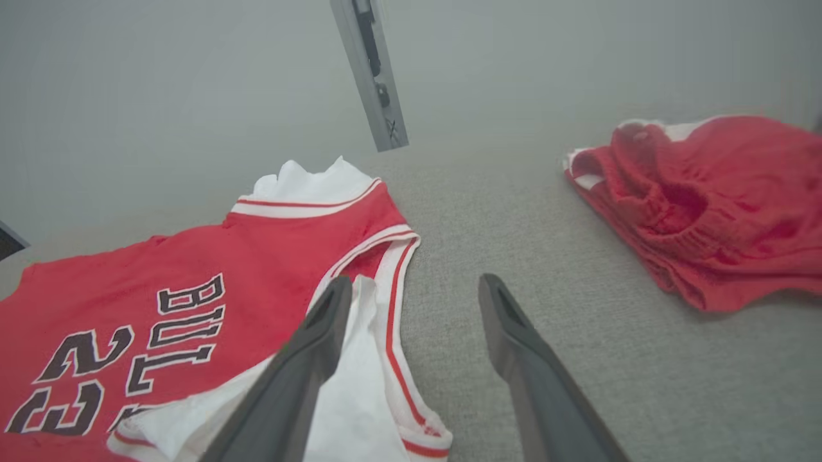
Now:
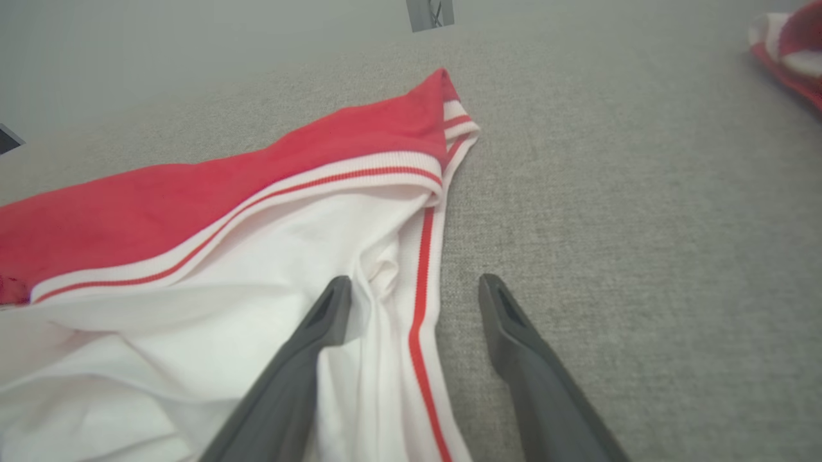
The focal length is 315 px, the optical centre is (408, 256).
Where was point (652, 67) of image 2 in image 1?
[511, 186]
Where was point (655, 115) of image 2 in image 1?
[507, 217]
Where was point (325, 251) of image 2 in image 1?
hidden
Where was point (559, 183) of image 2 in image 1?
[453, 259]
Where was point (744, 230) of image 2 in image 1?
[541, 277]
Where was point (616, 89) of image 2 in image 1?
[489, 202]
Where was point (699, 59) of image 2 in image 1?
[538, 180]
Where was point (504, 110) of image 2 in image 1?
[426, 217]
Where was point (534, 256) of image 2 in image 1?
[438, 300]
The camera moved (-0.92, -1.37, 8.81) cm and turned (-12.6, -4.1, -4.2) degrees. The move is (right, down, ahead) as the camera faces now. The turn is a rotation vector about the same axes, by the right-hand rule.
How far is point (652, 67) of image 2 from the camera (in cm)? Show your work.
Same point in image 1: (511, 186)
Lens distortion: too large to triangulate
Depth ≈ 14.7 cm
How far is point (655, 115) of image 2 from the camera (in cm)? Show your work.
Same point in image 1: (507, 217)
Lens distortion: small
Without the rotation = (507, 217) rotated by (12.6, 4.1, 4.2) degrees = (544, 150)
Parallax in x = 544 - 655 = -111 px
Pixels from centre = 544 - 408 = 136 px
Depth = (focal length * move right - pixels from centre * move ahead) / parallax = (315 * (-0.92) - 136 * 8.81) / (-111) = (-289.8 - 1198.16) / (-111) = -1487.96 / (-111) = 13.4 cm
